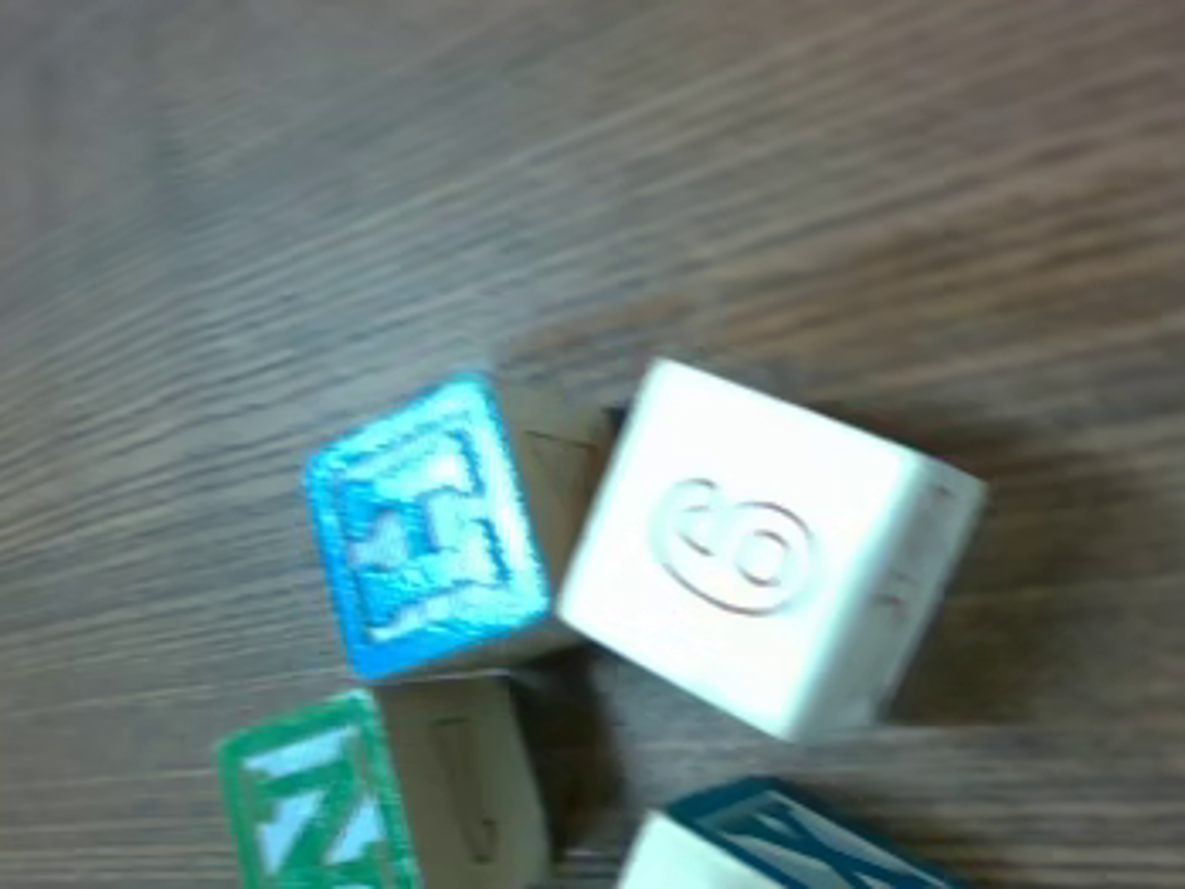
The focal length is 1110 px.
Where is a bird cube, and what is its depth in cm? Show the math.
Location: (775, 527)
Edges: (704, 697), (823, 420)
Size in the image = √((823 - 704)² + (697 - 420)²) = 301 px
Physical size ≈ 2.9 cm
Depth = focal length · physical size / size in the image = 1110 · 2.9 / 301 = 10.7 cm
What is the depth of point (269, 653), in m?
0.19
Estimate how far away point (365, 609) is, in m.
0.14
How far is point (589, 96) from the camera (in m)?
0.15
